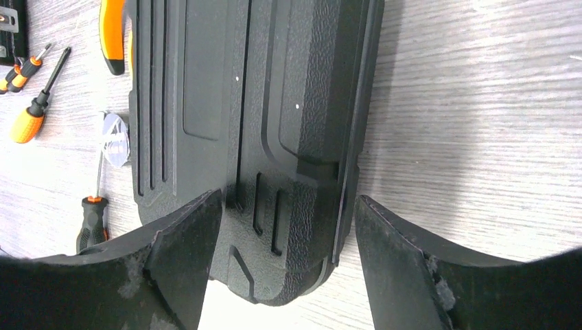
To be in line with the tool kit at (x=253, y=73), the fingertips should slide 1.5 cm left.
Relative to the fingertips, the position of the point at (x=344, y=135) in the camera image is higher.
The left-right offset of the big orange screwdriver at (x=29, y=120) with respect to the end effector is 35.2 cm left.
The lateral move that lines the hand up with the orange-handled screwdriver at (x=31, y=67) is 34.5 cm left.
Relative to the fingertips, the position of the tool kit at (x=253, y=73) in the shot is higher.
